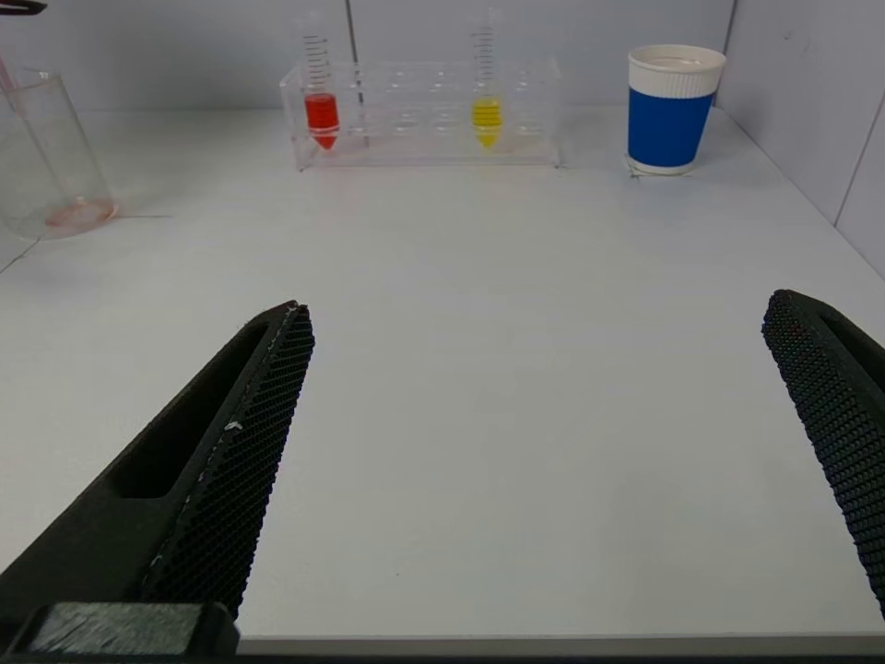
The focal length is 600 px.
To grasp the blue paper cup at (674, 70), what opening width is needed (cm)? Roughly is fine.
Approx. 6 centimetres.
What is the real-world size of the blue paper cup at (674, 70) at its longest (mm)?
Approx. 111 millimetres.
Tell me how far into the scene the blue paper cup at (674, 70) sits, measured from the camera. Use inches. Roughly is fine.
Approx. 18 inches.
